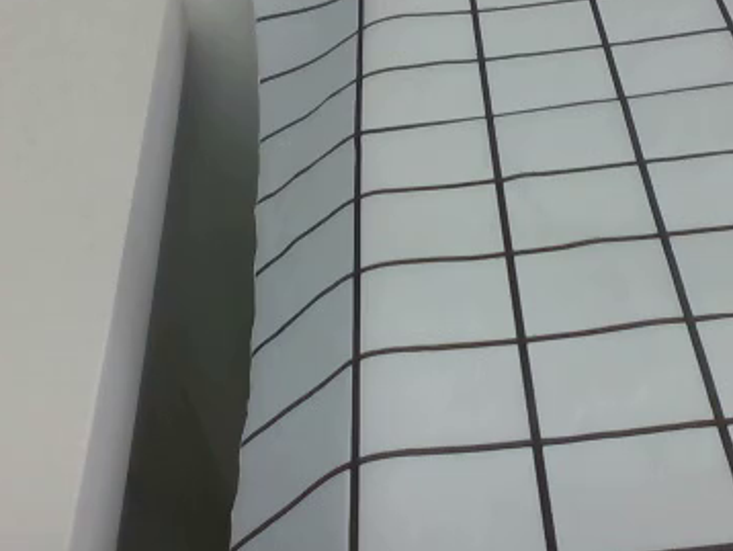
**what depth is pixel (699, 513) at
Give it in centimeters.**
Around 38.8 cm.

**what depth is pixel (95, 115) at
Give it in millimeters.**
It's roughly 623 mm from the lens.

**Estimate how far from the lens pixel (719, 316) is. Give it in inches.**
That's 17.9 in.

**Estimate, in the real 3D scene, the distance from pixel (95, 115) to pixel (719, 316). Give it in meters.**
Approximately 0.325 m.

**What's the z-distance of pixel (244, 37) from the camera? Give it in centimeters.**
I'd estimate 77.0 cm.

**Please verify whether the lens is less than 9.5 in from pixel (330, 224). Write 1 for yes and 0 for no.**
0

